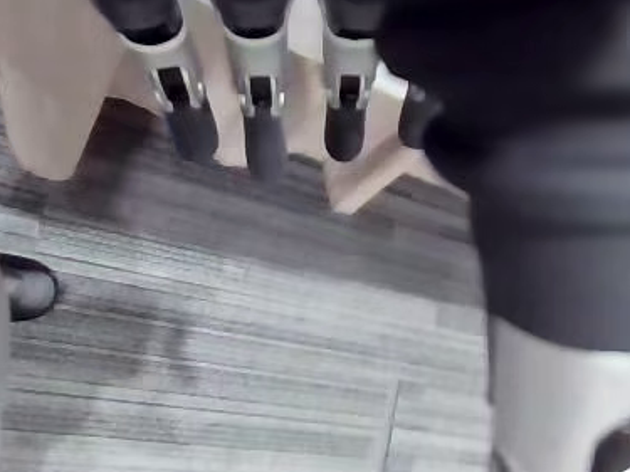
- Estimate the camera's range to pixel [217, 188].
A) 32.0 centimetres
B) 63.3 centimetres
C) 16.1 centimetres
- B) 63.3 centimetres
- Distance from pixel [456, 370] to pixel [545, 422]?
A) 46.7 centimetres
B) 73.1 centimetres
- B) 73.1 centimetres
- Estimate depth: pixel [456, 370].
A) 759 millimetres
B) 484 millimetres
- A) 759 millimetres
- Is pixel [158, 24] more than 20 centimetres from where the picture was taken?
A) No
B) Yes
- A) No
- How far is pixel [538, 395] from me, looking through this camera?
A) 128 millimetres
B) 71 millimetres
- B) 71 millimetres
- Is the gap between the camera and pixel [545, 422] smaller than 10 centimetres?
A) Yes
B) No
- A) Yes
